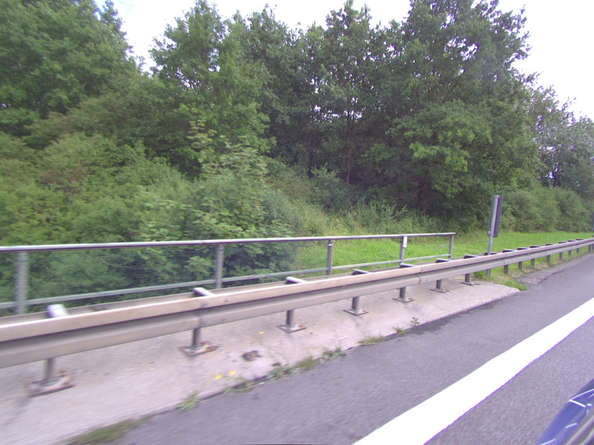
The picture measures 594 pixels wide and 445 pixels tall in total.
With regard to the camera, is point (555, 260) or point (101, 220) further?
point (555, 260)

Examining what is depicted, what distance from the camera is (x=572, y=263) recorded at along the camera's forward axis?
13537mm

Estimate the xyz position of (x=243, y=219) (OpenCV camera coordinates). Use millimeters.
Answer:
(-1243, -61, 8495)

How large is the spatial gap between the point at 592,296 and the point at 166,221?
869 centimetres

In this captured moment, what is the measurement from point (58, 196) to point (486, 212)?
25192 millimetres

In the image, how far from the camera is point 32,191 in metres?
11.2

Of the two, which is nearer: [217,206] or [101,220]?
[217,206]

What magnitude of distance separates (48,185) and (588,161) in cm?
5942

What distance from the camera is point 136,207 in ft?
30.6

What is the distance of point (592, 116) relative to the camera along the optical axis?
6461 centimetres

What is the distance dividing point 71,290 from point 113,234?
1.59 meters

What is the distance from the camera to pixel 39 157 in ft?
41.7

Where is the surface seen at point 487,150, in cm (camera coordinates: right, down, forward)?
(1094, -398, 2153)

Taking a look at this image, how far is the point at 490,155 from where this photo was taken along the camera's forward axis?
2315 cm

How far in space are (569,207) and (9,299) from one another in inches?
1855

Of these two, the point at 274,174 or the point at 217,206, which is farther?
the point at 274,174

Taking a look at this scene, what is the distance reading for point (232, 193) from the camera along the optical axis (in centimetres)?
922

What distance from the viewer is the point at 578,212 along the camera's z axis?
39169 mm

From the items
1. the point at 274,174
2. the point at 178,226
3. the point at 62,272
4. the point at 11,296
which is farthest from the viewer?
the point at 274,174

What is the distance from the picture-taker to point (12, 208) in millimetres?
10344

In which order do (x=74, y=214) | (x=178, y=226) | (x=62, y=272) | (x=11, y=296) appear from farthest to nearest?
(x=74, y=214), (x=11, y=296), (x=62, y=272), (x=178, y=226)

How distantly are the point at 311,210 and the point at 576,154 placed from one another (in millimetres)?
51839

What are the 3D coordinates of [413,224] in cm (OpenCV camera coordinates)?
(572, 11, 1844)
